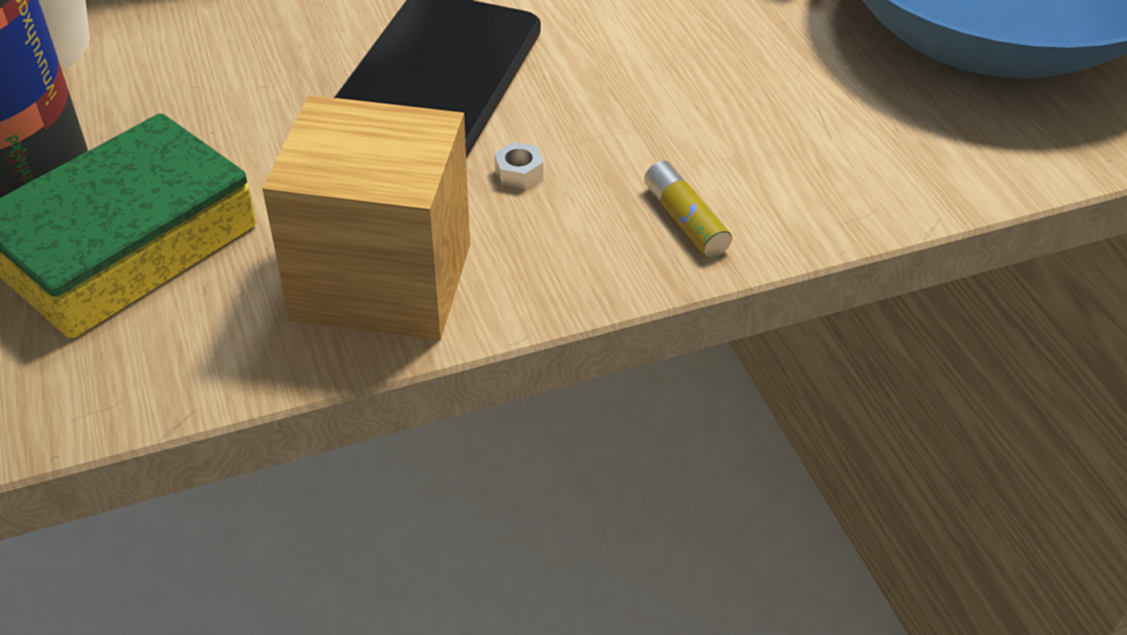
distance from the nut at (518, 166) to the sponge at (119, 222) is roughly 6.8 inches
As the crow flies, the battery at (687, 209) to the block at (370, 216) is 5.6 inches.
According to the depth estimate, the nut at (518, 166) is 22.2 inches from the camera.
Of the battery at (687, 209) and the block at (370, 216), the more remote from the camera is the battery.
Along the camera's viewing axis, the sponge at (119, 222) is 19.3 inches out.
